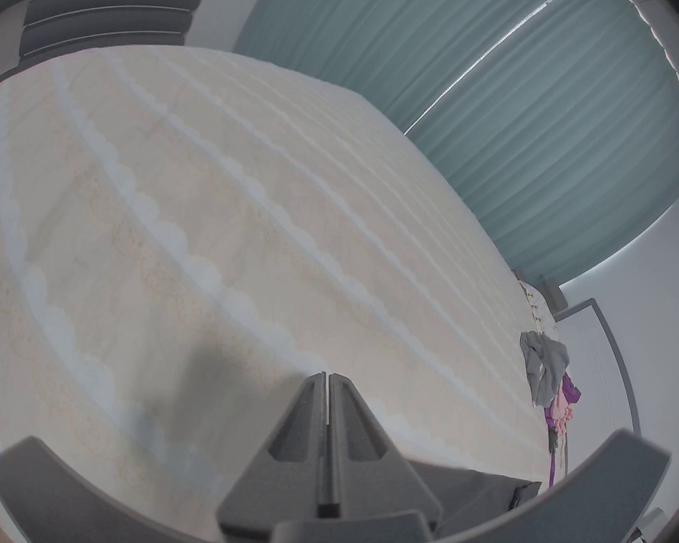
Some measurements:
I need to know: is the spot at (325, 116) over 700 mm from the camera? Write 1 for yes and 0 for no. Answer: 0
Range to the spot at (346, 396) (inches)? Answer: About 3.1 in.
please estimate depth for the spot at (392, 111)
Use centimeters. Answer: Roughly 117.0 cm from the viewpoint.
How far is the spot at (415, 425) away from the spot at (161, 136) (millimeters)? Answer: About 315 mm.
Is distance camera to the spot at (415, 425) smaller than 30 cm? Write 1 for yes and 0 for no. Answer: 1
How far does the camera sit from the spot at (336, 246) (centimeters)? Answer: About 18.8 cm from the camera.
